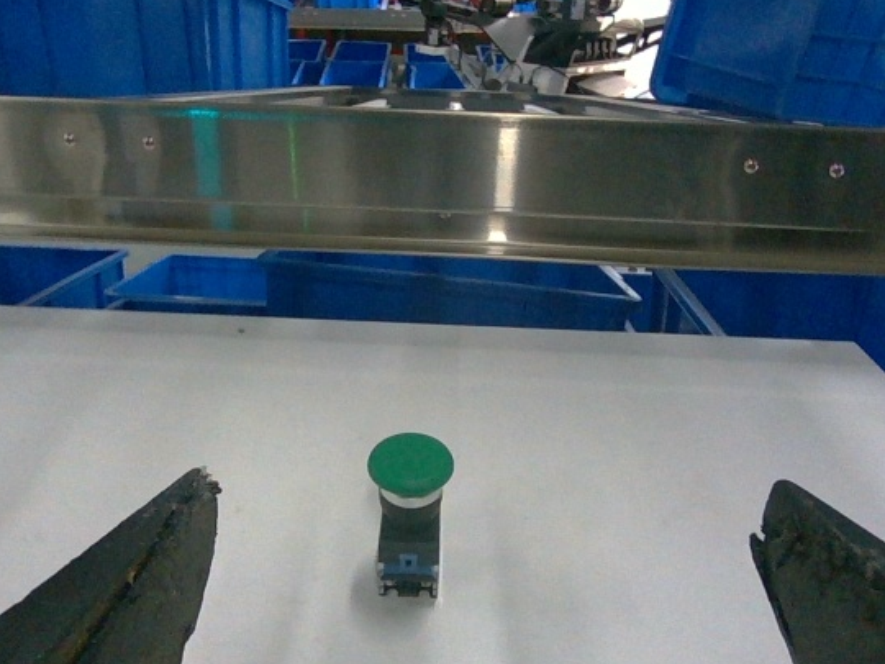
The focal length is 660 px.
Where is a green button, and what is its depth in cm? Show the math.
Pixel: (408, 464)
Edges: (367, 465), (453, 465)
Apparent size = 453 − 367 = 86 px
Physical size ≈ 3.7 cm
Distance from the camera = focal length × physical size ÷ apparent size = 660 × 3.7 ÷ 86 = 28.4 cm
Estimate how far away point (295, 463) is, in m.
0.393
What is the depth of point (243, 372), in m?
0.470
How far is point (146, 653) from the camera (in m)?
0.079
